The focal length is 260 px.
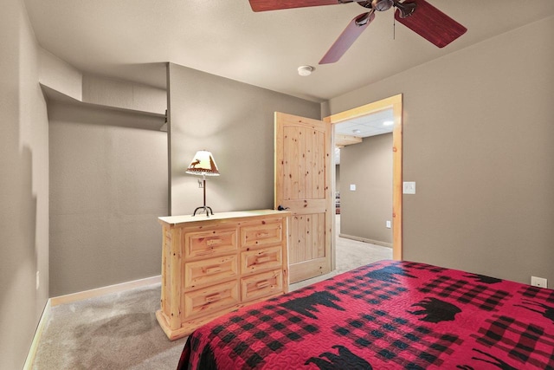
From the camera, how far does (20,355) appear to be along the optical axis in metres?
1.56

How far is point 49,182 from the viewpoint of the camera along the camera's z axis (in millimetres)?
2654

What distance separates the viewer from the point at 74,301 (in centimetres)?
272

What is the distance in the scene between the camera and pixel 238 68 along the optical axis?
2701 mm

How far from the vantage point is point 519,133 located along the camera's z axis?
82.1 inches

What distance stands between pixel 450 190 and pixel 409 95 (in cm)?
111

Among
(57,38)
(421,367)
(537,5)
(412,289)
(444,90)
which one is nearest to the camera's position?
(421,367)

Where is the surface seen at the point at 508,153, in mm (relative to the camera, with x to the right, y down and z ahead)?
(1933, -260, 2141)

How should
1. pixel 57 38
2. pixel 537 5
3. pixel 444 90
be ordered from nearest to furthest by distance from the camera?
pixel 537 5 → pixel 57 38 → pixel 444 90

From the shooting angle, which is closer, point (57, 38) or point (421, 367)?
point (421, 367)

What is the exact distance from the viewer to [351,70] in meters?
2.80

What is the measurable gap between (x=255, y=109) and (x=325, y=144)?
3.72ft

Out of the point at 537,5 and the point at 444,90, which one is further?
the point at 444,90

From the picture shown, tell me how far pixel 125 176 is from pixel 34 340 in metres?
1.72

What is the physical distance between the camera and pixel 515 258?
210 cm

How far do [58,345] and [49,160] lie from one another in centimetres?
177

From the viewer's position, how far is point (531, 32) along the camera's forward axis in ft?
6.66

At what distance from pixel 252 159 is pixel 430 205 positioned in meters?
2.02

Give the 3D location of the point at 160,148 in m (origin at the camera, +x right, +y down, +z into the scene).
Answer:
(-1.50, -0.47, 3.31)

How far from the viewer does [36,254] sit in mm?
2143

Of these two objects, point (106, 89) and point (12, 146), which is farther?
point (106, 89)

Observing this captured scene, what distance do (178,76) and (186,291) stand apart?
6.77ft

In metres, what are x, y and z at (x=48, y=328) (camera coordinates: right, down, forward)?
(-1.96, 1.24, 2.21)
